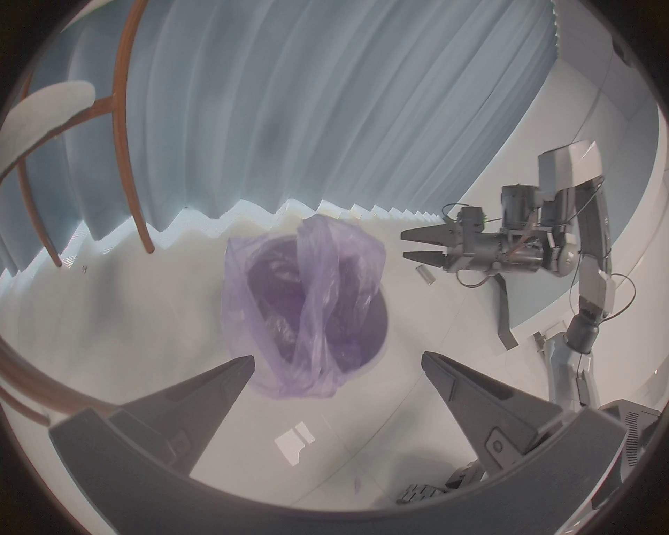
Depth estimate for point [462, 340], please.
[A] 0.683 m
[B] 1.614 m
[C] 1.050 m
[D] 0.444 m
A
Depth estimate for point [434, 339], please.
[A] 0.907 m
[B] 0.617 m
B
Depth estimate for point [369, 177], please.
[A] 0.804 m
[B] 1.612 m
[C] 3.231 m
A
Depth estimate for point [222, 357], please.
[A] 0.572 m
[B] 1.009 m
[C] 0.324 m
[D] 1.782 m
C
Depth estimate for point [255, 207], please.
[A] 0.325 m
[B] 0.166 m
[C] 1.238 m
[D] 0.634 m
D
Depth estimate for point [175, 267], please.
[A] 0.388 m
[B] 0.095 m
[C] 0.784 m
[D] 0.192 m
A
